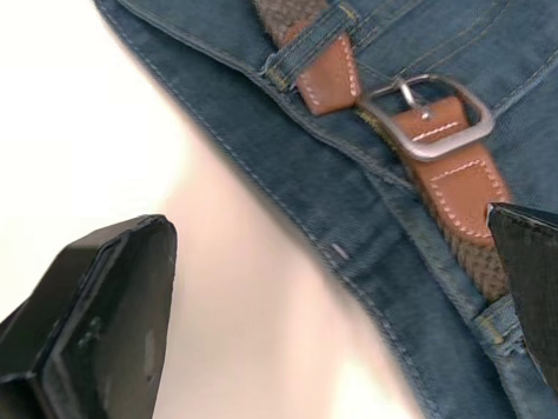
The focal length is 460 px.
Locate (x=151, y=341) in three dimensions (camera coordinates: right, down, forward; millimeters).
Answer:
(-22, 23, 80)

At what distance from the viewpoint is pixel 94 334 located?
0.204 ft

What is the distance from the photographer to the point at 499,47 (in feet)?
0.581

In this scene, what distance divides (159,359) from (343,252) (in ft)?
0.277

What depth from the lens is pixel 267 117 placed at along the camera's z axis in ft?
0.560

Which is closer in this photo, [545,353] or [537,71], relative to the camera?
[545,353]

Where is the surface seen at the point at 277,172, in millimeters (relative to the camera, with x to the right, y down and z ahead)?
(0, -13, 167)

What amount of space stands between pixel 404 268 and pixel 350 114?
0.057 m

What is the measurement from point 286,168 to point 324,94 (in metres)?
0.029

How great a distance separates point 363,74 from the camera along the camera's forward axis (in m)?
0.170

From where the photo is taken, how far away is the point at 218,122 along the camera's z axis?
17.2 centimetres

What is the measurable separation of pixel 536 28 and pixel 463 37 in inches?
1.19

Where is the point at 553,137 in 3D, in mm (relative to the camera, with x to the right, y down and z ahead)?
(105, -27, 169)

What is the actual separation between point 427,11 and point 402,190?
0.260 feet

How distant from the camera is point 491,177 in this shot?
0.149 meters

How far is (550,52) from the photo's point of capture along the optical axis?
0.576 feet

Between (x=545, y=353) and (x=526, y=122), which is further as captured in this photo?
(x=526, y=122)

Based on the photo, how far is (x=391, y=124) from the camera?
0.499 ft

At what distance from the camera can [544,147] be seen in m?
0.168

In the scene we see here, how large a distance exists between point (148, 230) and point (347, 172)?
0.313ft

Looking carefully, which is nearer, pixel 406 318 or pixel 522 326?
pixel 522 326
